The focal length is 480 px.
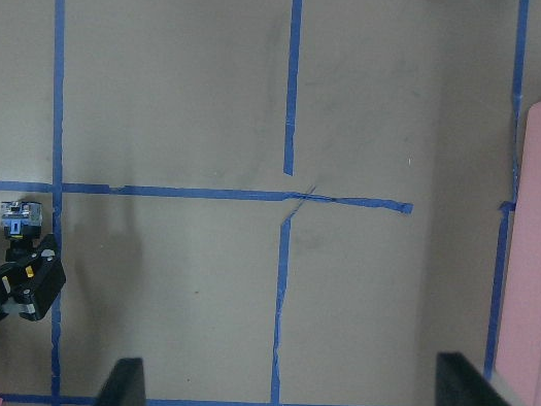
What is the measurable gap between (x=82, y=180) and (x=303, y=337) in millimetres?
291

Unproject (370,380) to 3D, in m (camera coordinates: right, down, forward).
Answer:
(0.110, 0.197, 0.537)

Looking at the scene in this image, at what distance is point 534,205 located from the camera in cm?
48.8

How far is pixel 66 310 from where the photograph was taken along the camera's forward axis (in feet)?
1.677

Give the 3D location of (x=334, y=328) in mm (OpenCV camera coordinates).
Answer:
(70, 137, 529)

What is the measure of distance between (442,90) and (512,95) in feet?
0.246

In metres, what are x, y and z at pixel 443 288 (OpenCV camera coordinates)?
(0.188, 0.092, 0.531)

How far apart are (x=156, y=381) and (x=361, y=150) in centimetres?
33.5

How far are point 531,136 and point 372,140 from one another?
0.528 feet

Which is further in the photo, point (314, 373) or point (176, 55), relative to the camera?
point (314, 373)

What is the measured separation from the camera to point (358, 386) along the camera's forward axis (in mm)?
537

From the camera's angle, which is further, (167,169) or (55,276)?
(167,169)

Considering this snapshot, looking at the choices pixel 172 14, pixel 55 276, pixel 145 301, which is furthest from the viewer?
pixel 145 301

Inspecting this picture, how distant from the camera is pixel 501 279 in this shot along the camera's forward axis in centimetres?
53.3

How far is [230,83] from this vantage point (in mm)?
494

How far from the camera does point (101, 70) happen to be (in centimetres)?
48.5

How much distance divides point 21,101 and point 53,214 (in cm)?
12.2

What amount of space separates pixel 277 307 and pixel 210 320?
0.074m

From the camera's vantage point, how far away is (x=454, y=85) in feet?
1.663

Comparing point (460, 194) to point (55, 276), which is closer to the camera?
point (55, 276)

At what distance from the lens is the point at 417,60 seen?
1.646 ft

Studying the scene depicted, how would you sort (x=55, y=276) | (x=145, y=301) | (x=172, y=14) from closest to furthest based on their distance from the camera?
(x=55, y=276)
(x=172, y=14)
(x=145, y=301)

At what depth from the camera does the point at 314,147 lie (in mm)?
506
